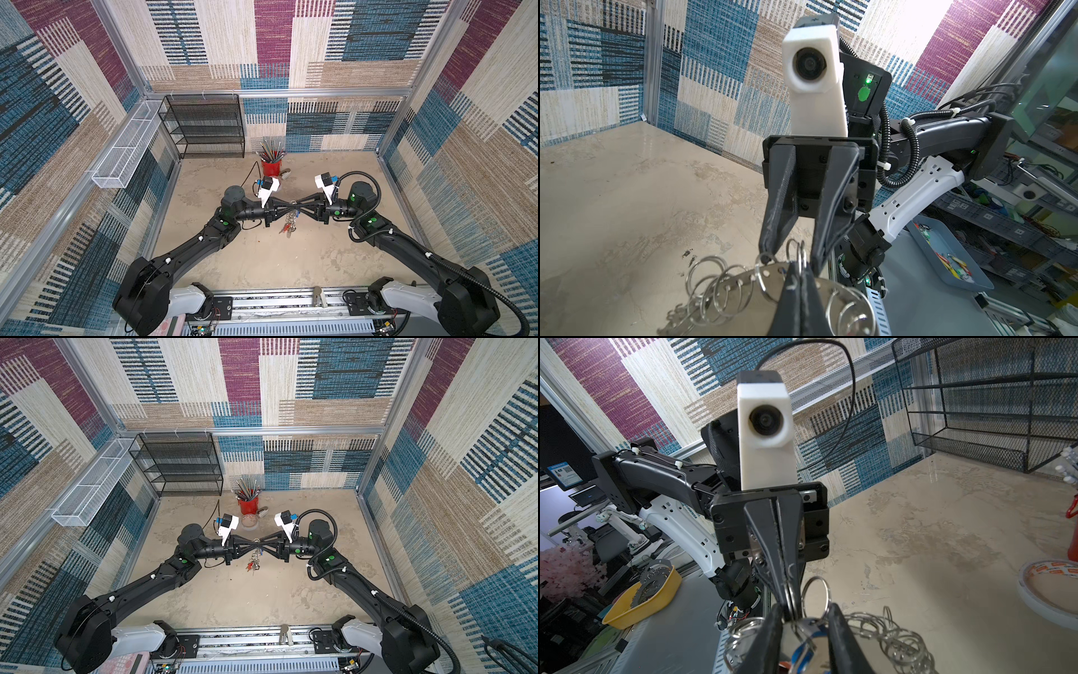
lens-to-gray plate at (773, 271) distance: 0.101 meters.
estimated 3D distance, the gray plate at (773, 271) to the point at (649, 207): 0.438 meters.
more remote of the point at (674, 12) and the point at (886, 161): The point at (674, 12).
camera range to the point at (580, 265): 0.288 meters.
